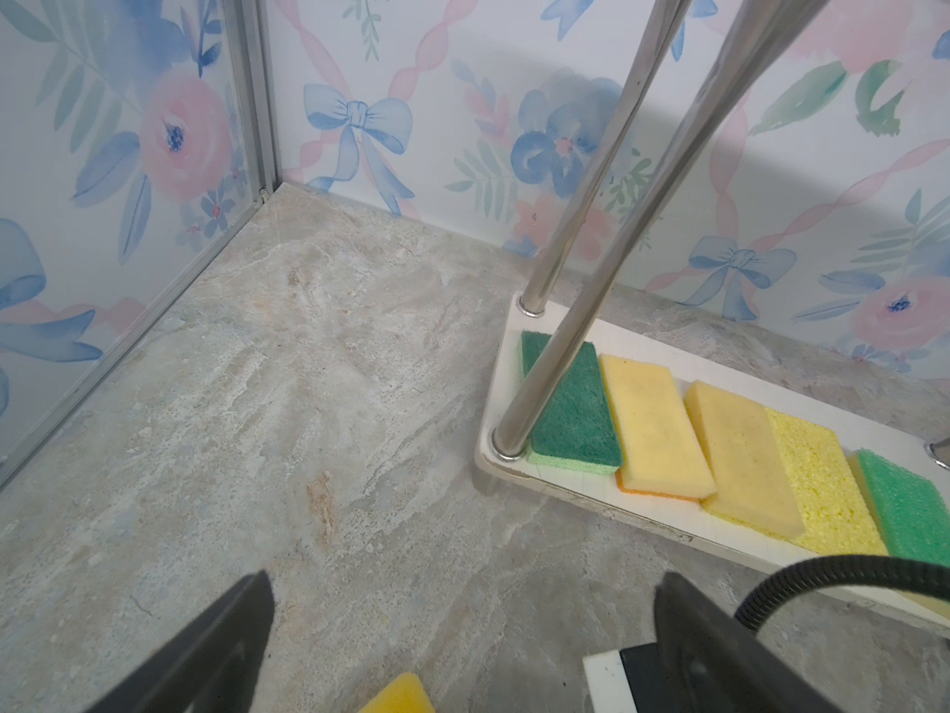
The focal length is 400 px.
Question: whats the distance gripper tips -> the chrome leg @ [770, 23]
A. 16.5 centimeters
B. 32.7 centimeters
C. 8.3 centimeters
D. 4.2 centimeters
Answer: A

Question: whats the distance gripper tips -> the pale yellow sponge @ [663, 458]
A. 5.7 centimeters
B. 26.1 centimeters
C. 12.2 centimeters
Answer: B

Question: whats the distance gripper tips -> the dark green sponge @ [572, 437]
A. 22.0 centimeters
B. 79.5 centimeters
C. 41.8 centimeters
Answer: A

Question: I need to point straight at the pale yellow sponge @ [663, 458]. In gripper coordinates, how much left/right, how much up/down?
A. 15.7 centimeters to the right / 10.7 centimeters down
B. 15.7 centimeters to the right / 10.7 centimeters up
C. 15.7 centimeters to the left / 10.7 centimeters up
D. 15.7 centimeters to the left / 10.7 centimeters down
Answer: A

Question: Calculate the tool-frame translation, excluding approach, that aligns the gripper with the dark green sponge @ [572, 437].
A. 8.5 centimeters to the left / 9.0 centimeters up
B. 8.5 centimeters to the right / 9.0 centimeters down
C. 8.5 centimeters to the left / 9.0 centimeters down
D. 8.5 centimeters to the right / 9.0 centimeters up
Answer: B

